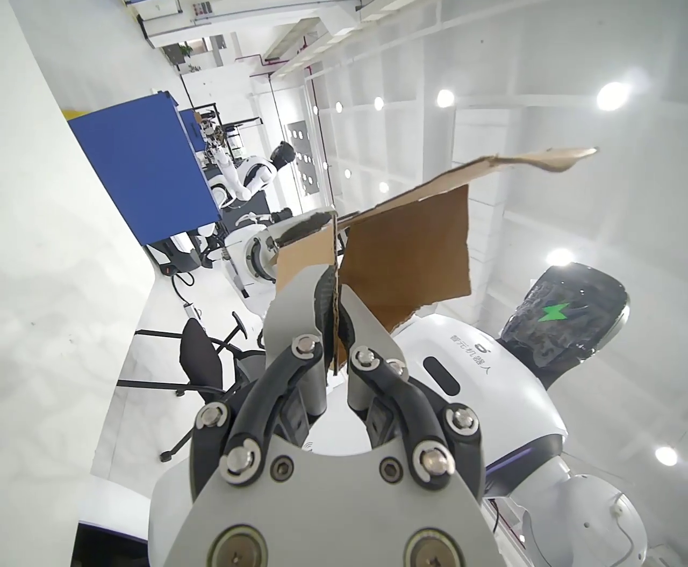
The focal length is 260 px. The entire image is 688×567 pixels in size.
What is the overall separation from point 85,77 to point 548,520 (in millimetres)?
3882

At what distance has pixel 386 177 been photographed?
18.661ft

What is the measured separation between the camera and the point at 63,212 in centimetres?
37.7

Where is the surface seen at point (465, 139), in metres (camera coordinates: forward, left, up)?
(3.796, -1.977, 2.289)

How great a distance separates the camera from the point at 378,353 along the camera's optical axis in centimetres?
9.2

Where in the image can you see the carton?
[407, 253]

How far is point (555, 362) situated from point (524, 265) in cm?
424.5

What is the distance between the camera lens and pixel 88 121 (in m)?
1.02

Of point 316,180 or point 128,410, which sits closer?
point 128,410

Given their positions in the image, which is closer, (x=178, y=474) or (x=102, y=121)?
(x=178, y=474)

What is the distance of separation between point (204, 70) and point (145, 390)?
22.864 feet

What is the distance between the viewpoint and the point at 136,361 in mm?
1522

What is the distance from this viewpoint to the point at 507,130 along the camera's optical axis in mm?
3251

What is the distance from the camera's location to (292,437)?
8.1 cm

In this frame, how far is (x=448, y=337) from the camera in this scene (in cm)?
42.3

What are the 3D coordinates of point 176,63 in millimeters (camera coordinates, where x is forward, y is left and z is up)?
(5116, 3403, 4858)

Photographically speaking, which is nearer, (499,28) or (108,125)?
(108,125)

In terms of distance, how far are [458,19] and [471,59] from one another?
21.15 inches
